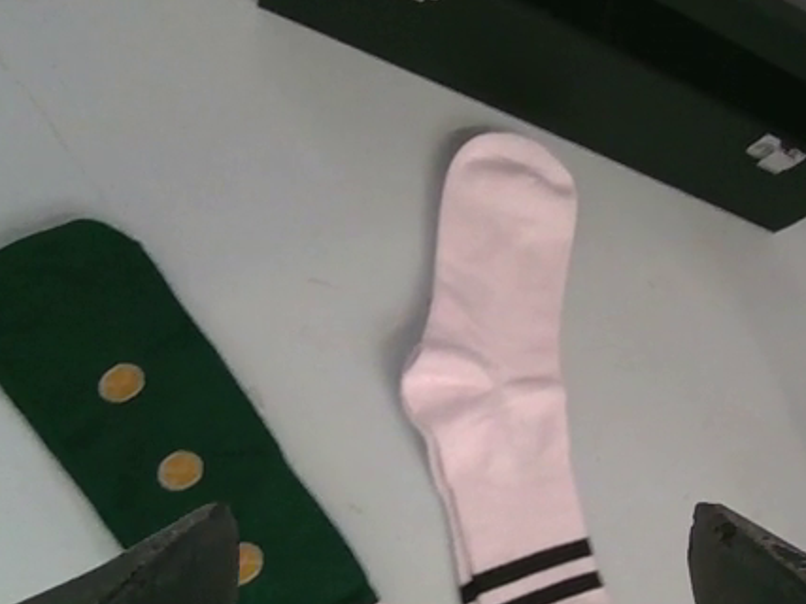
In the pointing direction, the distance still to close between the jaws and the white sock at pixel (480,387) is 19.8 cm.
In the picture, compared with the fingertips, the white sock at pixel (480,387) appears higher.
